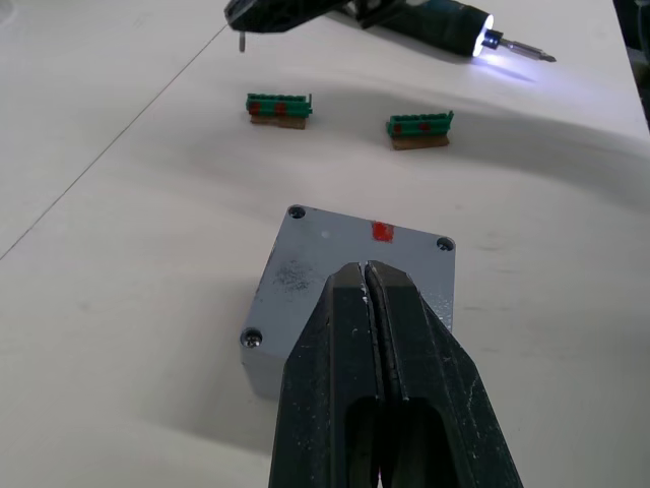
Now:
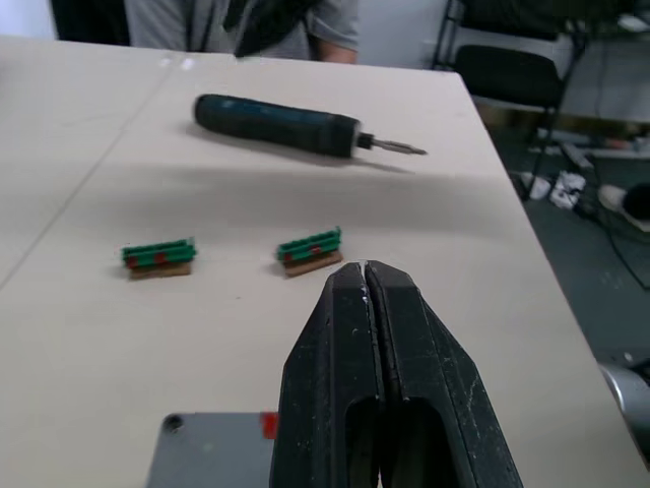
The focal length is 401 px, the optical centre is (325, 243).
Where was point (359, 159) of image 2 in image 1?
[480, 59]
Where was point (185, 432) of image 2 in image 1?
[307, 220]
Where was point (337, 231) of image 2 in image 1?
[449, 114]
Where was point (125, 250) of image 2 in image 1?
[249, 95]
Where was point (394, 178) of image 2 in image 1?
[514, 83]
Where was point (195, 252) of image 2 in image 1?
[311, 111]
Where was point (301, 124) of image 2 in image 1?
[429, 12]
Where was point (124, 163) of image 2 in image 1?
hidden
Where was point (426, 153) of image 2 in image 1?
[554, 60]
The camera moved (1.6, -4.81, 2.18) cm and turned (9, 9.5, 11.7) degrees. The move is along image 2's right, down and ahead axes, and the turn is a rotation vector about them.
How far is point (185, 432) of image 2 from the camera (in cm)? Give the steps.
Same point in image 1: (307, 220)
Lens distortion: small
Corrected for the turn = (307, 220) rotated by (-9, -9.5, -11.7) degrees = (241, 294)
Parallax in y = 294 − 432 = -138 px
Pixels from centre = 294 − 243 = 51 px
Depth = (focal length × move down − pixels from centre × move ahead) ÷ parallax = (401 × (-4.81) − 51 × 2.18) ÷ (-138) = (-1928.81 − 111.18) ÷ (-138) = -2039.99 ÷ (-138) = 14.8 cm
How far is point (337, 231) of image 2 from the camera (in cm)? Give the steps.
Same point in image 1: (449, 114)
Lens distortion: small
Corrected for the turn = (449, 114) rotated by (-9, -9.5, -11.7) degrees = (356, 169)
Parallax in y = 169 − 231 = -62 px
Pixels from centre = 169 − 243 = -74 px
Depth = (focal length × move down − pixels from centre × move ahead) ÷ parallax = (401 × (-4.81) − (-74) × 2.18) ÷ (-62) = (-1928.81 − (-161.32)) ÷ (-62) = -1767.49 ÷ (-62) = 28.5 cm
